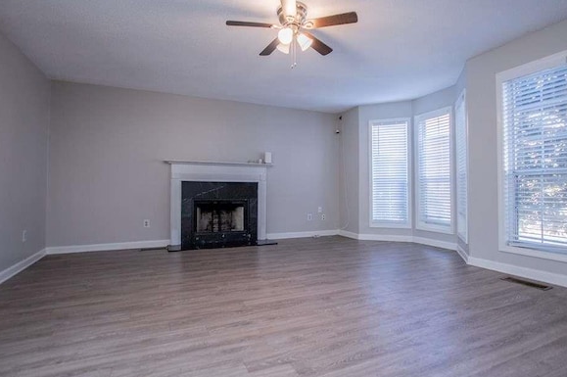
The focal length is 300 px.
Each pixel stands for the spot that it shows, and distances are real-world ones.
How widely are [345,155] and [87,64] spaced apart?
448 centimetres

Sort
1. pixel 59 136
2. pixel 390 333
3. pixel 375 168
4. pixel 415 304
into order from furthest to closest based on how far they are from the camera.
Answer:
pixel 375 168, pixel 59 136, pixel 415 304, pixel 390 333

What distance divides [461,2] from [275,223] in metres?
4.24

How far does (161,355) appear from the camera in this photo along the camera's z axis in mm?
1728

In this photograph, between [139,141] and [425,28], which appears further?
[139,141]

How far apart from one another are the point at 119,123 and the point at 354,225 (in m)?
4.43

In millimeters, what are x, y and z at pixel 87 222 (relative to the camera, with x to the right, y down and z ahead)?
(-2924, 510, 4523)

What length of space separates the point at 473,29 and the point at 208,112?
3.94 meters

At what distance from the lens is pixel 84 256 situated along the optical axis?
4.22m

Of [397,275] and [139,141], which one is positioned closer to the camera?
[397,275]

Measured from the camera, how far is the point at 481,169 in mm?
3612

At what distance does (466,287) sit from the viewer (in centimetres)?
289

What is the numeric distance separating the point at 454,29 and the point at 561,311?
105 inches

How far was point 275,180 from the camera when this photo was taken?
5.71 m

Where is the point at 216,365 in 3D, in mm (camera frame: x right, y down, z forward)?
(-357, 951, 1630)

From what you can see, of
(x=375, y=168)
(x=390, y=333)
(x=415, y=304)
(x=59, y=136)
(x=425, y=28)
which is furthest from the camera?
(x=375, y=168)

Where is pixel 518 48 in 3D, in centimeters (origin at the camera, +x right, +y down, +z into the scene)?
(254, -151, 321)

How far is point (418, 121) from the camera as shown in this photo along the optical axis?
206 inches

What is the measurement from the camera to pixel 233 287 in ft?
9.70

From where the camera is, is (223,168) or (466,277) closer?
(466,277)

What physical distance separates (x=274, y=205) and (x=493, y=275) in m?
3.51

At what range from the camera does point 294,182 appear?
588cm

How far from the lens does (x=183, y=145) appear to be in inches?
201
